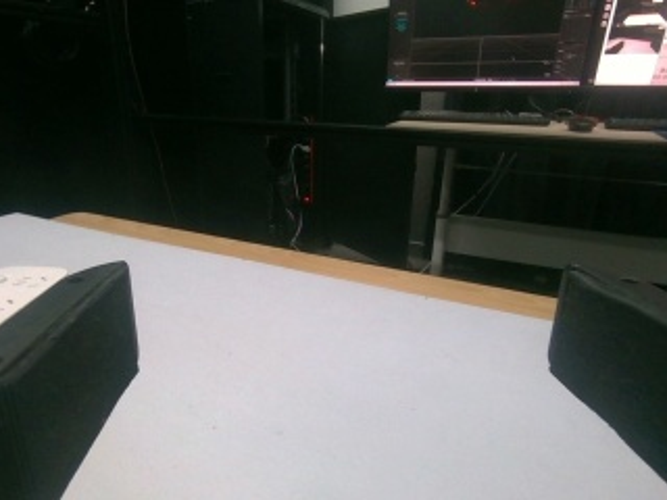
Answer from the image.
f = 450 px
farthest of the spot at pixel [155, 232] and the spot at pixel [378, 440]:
spot at pixel [155, 232]
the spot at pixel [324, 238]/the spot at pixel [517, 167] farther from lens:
spot at pixel [324, 238]
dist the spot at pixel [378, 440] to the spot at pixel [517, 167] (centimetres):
210
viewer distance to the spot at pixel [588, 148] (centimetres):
99
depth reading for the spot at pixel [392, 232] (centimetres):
222
